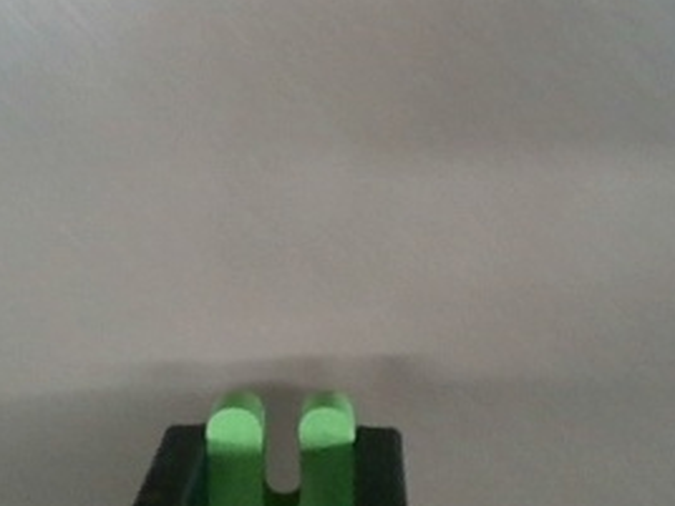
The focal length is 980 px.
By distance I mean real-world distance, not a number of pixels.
distance from the point at column 26, row 195 to the point at column 91, row 137?
Approximately 1.6 centimetres
Let me know whether the point at column 396, row 265 is farther from the camera than 7.6 centimetres. Answer yes or no.
Yes
Along the viewing direction, how far away is the point at column 91, row 137?
Approximately 17.2 centimetres
I want to know how far the point at column 26, row 195 is from the camera.
Approximately 17.4 centimetres
